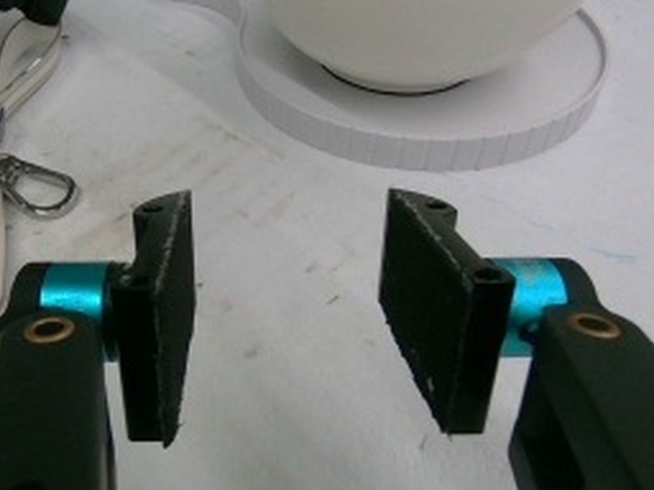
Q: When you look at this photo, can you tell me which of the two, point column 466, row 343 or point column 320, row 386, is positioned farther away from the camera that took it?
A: Point column 320, row 386
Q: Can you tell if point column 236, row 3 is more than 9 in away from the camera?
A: Yep
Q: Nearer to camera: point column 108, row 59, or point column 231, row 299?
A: Point column 231, row 299
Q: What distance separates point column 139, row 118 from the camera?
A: Approx. 9.6 in
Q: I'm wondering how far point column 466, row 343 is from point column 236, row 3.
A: Approx. 10.4 in
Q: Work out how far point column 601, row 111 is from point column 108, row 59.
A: Approx. 9.1 in
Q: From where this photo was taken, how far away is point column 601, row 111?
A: Approx. 10.2 in
